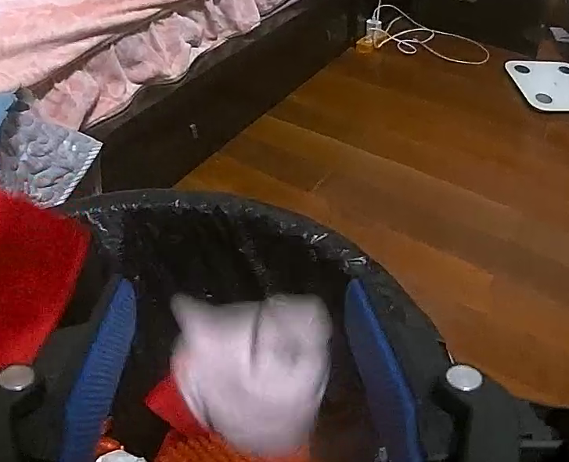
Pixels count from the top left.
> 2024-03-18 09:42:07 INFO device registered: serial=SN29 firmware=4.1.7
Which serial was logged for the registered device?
SN29
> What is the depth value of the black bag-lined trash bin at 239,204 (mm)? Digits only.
302
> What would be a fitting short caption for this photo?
Gripper over a black-lined container
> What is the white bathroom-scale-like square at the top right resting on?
It is resting on the brown wooden floor.
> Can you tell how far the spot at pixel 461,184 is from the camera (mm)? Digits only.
1049
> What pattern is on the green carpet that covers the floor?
There is no green carpet there; the floor is bare brown wood.
